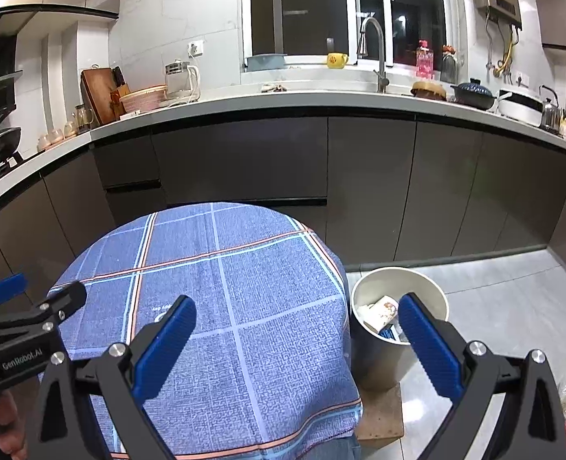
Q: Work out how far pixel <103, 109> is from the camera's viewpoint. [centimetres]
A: 106.2 cm or so.
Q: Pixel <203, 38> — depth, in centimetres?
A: The camera is 107.7 cm from pixel <203, 38>.
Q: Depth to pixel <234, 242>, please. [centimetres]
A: Around 45.5 cm.
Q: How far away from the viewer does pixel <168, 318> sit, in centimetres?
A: 9.0 cm, roughly.
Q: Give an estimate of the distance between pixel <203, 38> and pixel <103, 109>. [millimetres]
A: About 711 mm, straight-line.
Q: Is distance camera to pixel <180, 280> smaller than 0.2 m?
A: no
